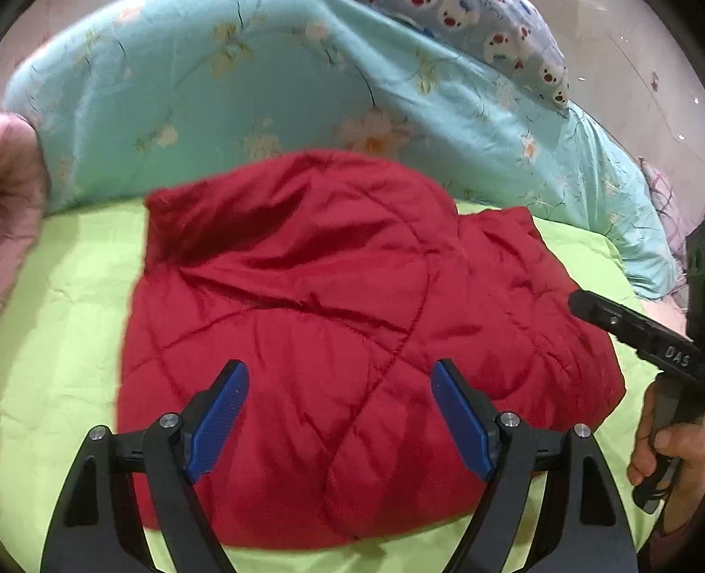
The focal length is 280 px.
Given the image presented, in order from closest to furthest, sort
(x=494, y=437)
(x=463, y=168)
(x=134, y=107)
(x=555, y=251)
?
1. (x=494, y=437)
2. (x=134, y=107)
3. (x=463, y=168)
4. (x=555, y=251)

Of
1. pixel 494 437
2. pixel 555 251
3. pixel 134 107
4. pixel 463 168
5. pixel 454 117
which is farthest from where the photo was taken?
pixel 555 251

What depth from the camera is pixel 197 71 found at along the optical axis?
0.224 m

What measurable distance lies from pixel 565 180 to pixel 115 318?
0.852 meters

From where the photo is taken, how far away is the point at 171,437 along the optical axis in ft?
0.198

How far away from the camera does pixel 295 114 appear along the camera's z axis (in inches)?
11.96

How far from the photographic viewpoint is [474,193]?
0.450 m

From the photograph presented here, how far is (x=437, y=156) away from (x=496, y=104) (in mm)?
162

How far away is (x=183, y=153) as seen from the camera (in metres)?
0.302

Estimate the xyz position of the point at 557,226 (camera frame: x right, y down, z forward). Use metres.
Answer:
(0.478, -0.138, 0.510)

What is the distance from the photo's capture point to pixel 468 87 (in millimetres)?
321

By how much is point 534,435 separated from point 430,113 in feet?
1.295

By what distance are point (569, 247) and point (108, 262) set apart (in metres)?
0.845

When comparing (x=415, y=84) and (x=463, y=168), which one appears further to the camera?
(x=463, y=168)

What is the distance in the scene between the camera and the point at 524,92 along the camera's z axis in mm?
361

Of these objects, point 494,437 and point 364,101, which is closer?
point 494,437

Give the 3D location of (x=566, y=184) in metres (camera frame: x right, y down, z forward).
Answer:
(0.505, -0.238, 0.481)

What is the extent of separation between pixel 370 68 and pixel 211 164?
0.820 ft

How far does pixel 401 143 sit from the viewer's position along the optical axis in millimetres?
359

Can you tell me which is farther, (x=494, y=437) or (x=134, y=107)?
(x=134, y=107)

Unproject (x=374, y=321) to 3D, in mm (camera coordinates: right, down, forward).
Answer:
(14, 22, 175)

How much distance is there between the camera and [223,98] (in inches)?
10.31

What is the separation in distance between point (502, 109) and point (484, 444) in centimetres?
50.8
